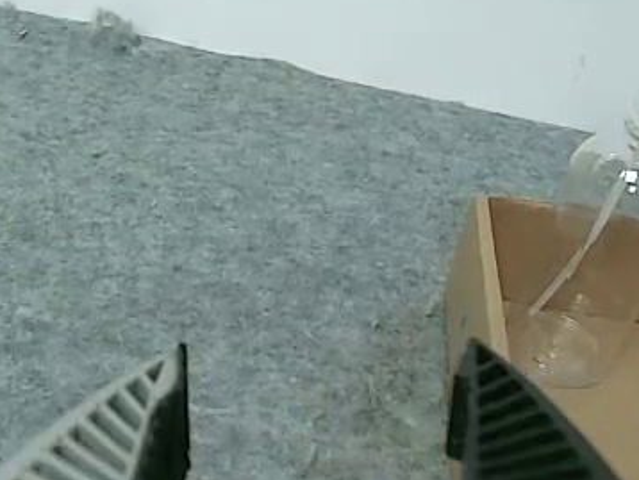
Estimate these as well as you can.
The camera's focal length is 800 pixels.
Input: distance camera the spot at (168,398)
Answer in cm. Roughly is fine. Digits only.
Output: 11
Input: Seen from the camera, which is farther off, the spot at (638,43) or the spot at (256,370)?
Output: spot at (638,43)
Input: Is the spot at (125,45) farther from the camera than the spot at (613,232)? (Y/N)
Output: Y.
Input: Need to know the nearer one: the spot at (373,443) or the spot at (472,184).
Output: spot at (373,443)
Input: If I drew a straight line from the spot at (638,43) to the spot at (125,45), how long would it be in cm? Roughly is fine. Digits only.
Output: 35
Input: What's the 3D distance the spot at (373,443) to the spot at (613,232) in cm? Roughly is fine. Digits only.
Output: 14
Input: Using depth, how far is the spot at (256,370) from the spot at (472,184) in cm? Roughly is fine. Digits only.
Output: 20
